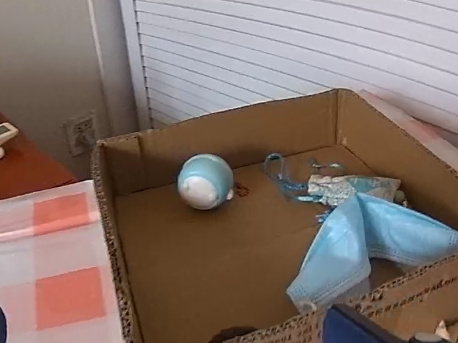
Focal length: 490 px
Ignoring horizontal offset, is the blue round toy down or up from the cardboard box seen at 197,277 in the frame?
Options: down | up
up
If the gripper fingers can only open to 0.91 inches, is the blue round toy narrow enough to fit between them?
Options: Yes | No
No
